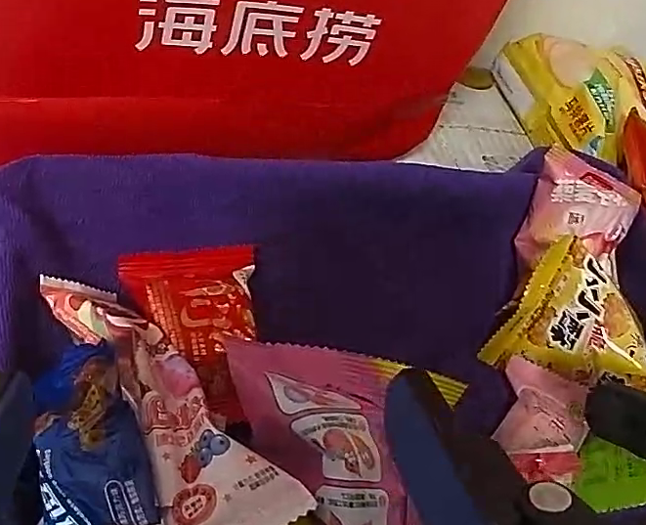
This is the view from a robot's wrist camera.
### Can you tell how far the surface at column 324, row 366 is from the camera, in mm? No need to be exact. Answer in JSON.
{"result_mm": 183}

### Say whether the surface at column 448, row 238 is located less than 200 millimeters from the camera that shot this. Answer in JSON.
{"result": false}

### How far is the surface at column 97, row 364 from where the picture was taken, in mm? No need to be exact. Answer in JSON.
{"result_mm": 166}

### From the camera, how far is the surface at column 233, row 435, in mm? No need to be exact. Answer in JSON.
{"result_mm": 169}

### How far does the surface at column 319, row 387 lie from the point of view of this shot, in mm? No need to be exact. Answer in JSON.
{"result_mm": 173}

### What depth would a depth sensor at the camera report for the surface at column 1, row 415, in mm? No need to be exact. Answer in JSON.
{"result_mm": 87}

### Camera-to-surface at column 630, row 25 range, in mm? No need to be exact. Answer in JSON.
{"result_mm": 468}

